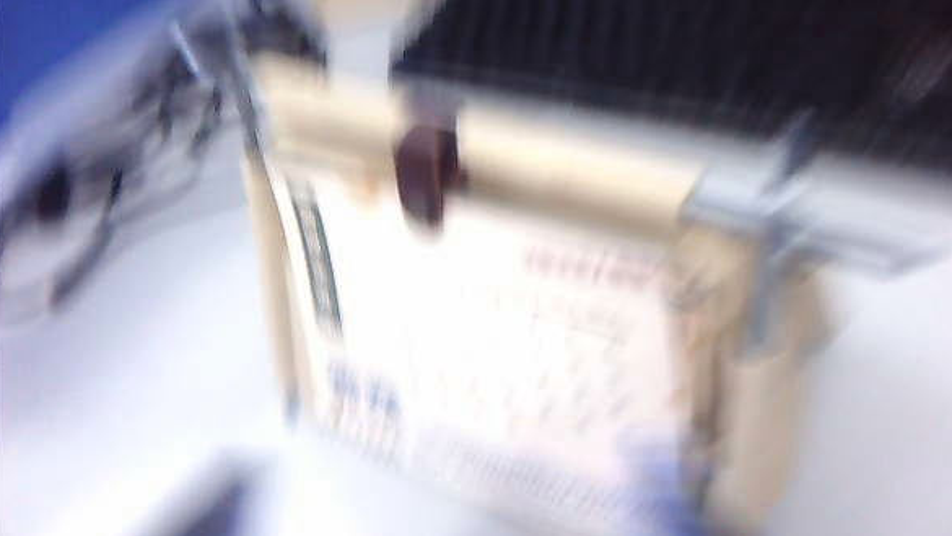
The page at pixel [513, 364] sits 5.5 inches from the gripper's fingertips.
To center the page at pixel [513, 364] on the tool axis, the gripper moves 0.2 inches to the right and 3.7 inches down.
